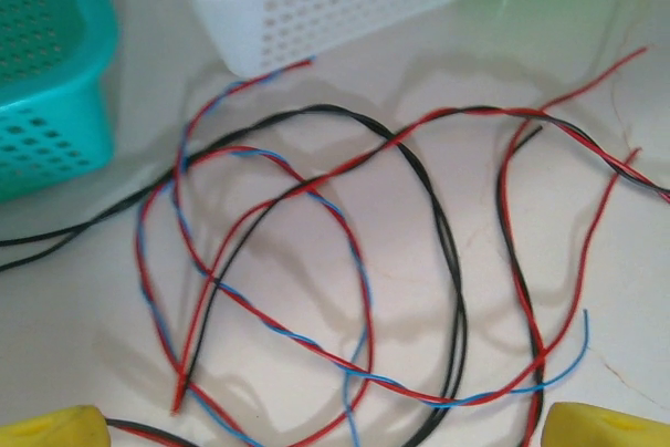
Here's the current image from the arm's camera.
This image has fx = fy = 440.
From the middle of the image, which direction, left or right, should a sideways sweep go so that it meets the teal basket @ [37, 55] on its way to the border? left
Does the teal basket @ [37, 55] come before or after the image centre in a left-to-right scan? before
